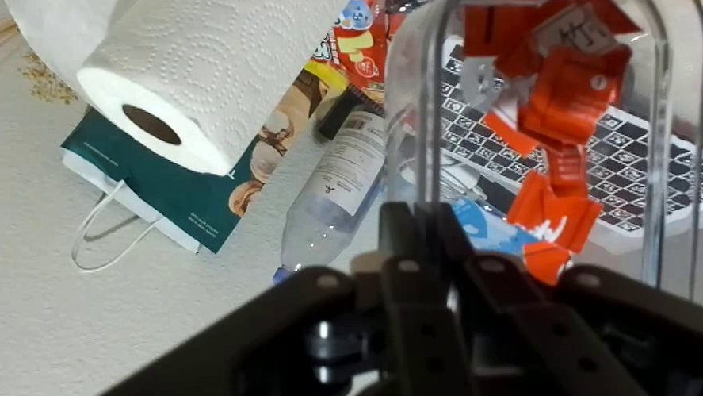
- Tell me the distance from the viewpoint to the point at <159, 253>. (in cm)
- 75.3 centimeters.
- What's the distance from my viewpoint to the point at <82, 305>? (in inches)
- It's roughly 27.8 inches from the lens.
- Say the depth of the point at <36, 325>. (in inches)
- Roughly 27.0 inches.
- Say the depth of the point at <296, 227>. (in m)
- Estimated at 0.650 meters.
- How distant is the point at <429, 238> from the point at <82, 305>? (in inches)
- I'd say 26.3 inches.
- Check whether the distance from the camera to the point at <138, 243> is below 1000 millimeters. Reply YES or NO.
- YES.
